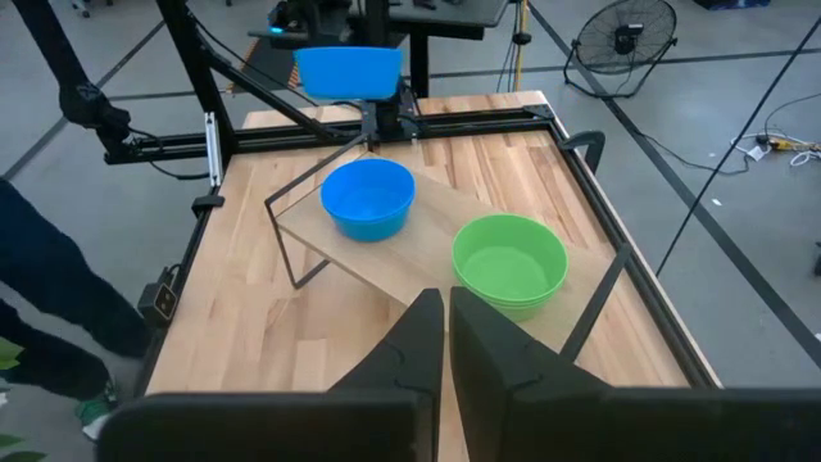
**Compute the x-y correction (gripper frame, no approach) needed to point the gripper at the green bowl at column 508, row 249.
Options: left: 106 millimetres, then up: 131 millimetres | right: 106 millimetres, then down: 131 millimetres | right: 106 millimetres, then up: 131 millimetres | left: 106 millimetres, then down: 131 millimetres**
right: 106 millimetres, then down: 131 millimetres

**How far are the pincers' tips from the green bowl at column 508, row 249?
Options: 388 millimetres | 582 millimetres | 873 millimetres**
388 millimetres

